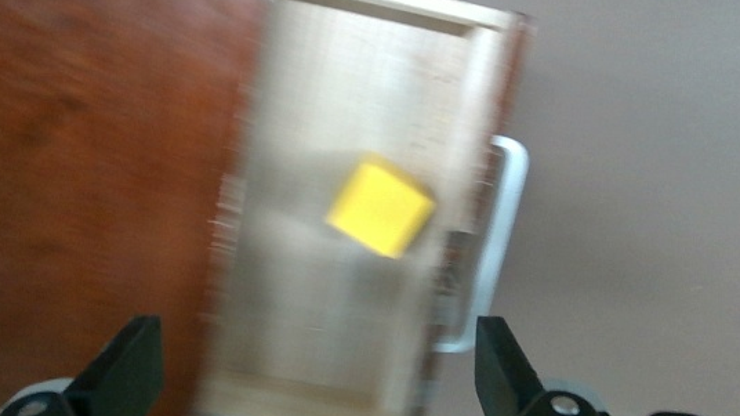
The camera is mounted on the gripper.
Q1. Closer to the TCP: the drawer at (x=349, y=71) or the block at (x=381, y=208)?
A1. the block

